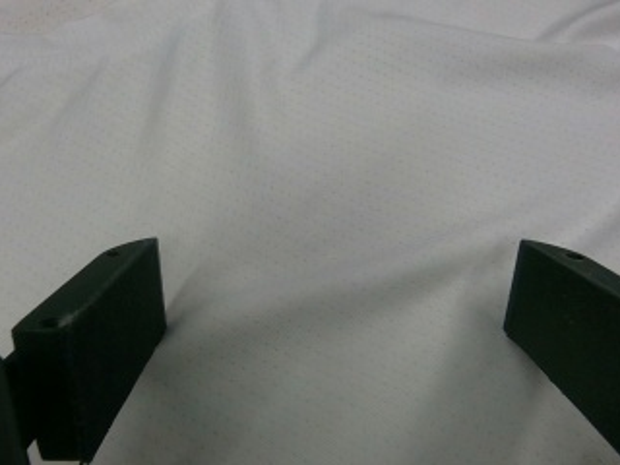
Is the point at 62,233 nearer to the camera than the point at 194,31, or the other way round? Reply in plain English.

The point at 62,233 is the nearer one.

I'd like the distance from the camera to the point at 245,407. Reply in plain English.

That's 12 cm.

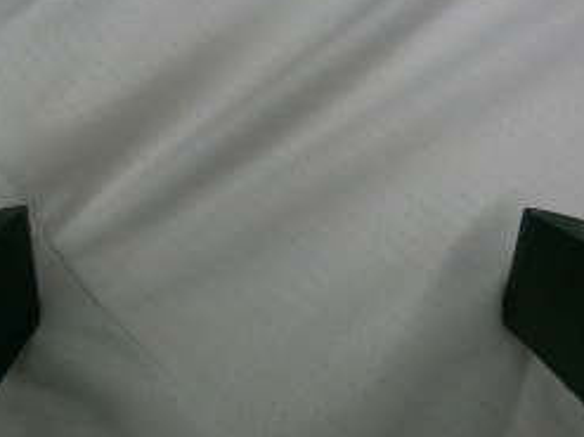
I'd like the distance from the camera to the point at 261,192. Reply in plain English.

That's 11 cm.

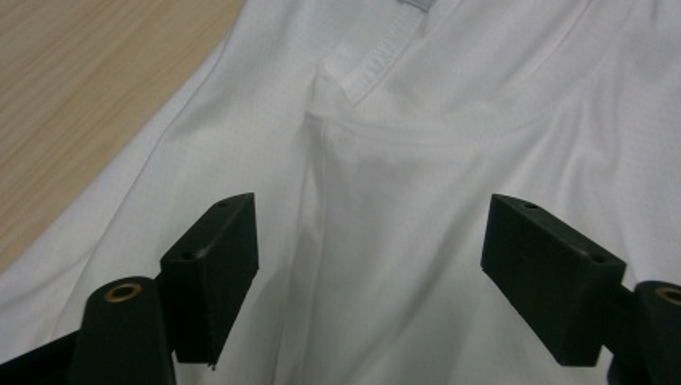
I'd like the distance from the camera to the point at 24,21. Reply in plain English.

That's 18 cm.

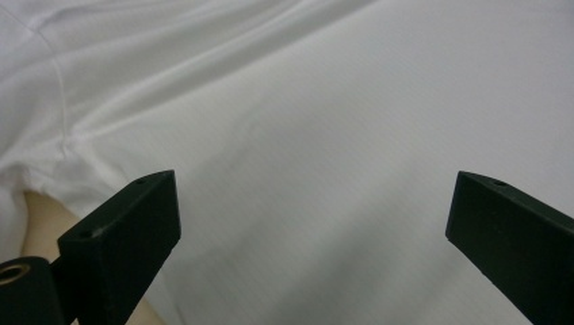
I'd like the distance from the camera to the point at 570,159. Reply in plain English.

That's 18 cm.

